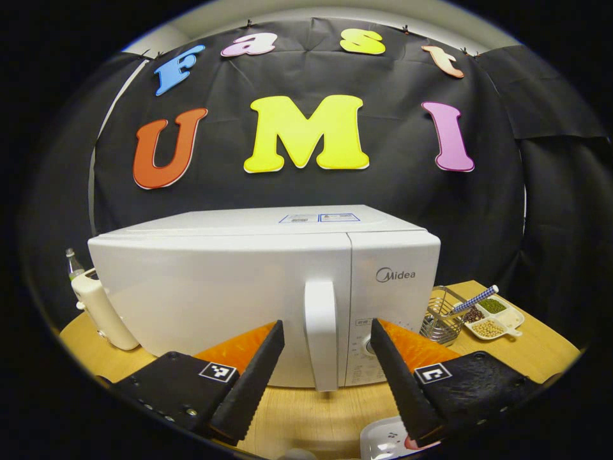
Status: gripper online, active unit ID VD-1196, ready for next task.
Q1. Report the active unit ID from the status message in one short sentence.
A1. The active unit ID is VD-1196.

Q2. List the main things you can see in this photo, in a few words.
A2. Microwave, colourful letters, gripper, wire basket, divided tray

Q3. How far is the white microwave near (227, 288) from the spot at pixel (336, 149)? Answer in mm. Reply in plain English.
A3. Between the white microwave near (227, 288) and the spot at pixel (336, 149), the distance is 492 millimeters.

Q4. Tell me which of the white microwave near (227, 288) and the spot at pixel (334, 202) sits nearer to the lens. Reply in plain English.
A4. Of the white microwave near (227, 288) and the spot at pixel (334, 202), the shallower in depth is the white microwave near (227, 288).

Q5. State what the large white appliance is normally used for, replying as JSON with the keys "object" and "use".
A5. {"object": "microwave", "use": "heating food"}

Q6. Taking the spot at pixel (272, 353) as the closer one, how much farther is the spot at pixel (380, 292)? Answer in mm. Reply in plain English.
A6. Along the optical axis, the spot at pixel (380, 292) is offset behind the spot at pixel (272, 353) by 35 millimeters.

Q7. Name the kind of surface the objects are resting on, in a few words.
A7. A light wooden tabletop

